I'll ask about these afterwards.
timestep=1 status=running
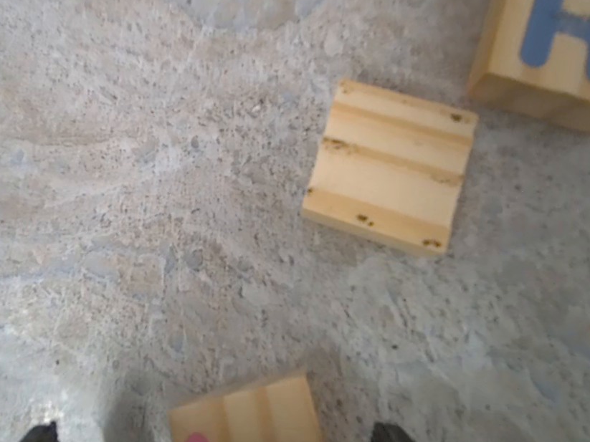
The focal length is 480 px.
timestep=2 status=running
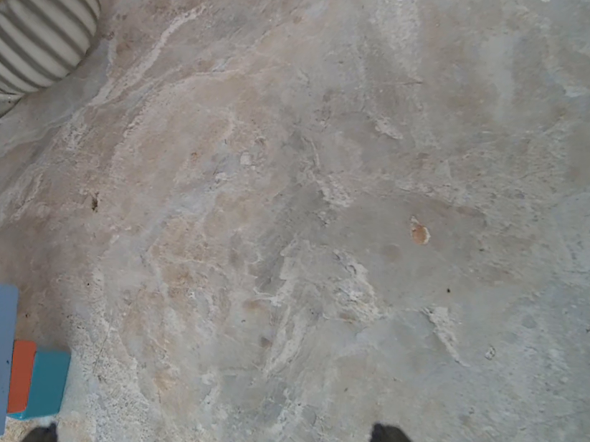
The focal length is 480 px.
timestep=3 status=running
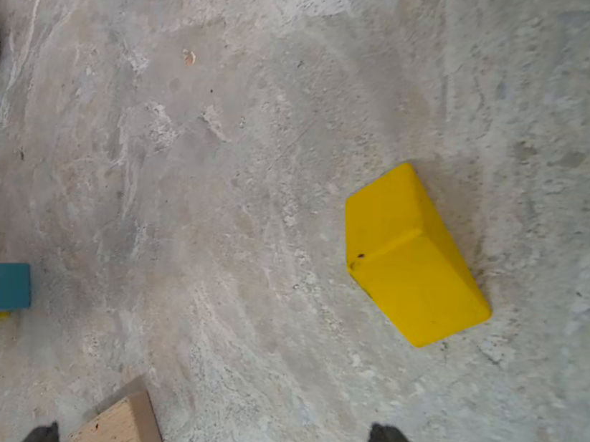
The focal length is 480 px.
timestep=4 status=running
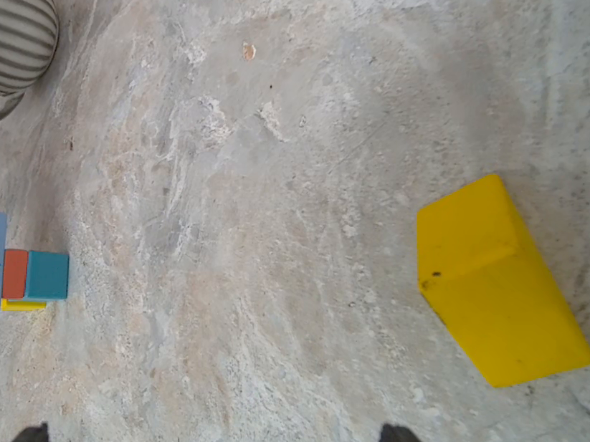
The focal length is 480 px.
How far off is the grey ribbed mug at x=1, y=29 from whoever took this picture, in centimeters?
32.5 centimetres
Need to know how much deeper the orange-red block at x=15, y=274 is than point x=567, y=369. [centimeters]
13.4 centimetres
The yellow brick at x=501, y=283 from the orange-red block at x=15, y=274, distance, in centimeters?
27.8 centimetres
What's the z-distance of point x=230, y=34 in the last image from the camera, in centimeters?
25.7 centimetres
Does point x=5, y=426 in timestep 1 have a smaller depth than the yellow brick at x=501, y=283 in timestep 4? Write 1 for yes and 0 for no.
1
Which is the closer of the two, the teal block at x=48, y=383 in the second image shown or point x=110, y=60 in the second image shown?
the teal block at x=48, y=383 in the second image shown
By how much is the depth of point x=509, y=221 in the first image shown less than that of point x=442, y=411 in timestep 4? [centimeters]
5.5 centimetres
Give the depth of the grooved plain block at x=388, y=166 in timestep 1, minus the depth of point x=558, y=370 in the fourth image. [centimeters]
-5.0 centimetres
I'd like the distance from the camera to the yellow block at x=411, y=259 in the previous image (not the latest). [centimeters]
16.6 centimetres
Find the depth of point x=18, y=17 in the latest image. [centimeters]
33.1 centimetres
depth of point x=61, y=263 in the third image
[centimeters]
30.6 centimetres
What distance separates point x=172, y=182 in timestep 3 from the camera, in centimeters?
25.7 centimetres
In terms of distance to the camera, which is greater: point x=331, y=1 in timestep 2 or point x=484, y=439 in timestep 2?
point x=331, y=1 in timestep 2
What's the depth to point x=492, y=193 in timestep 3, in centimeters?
18.0 centimetres
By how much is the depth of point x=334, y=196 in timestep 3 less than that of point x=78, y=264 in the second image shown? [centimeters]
5.4 centimetres
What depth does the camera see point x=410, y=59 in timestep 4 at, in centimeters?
19.6 centimetres
